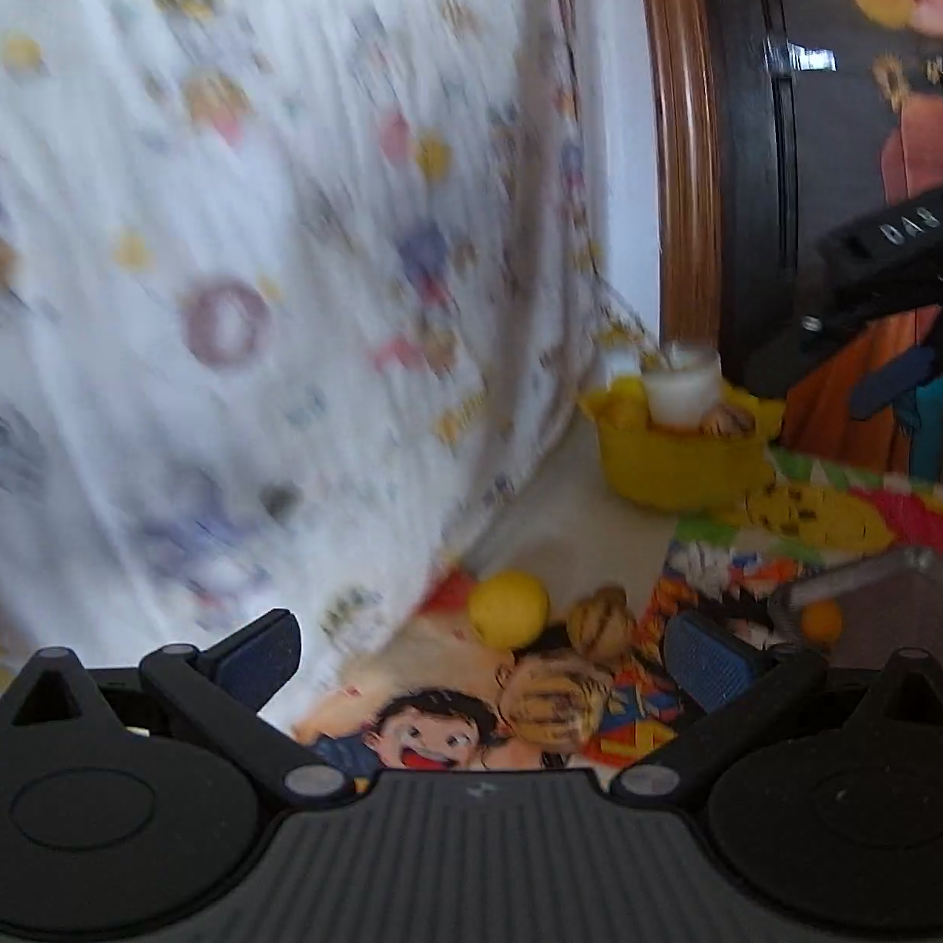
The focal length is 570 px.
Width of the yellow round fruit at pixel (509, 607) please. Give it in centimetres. 5.7 centimetres
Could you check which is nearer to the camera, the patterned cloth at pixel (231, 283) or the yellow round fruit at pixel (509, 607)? the patterned cloth
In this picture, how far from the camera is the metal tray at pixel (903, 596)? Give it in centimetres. 39.0 centimetres
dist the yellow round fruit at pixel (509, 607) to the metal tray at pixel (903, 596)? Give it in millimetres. 347 millimetres
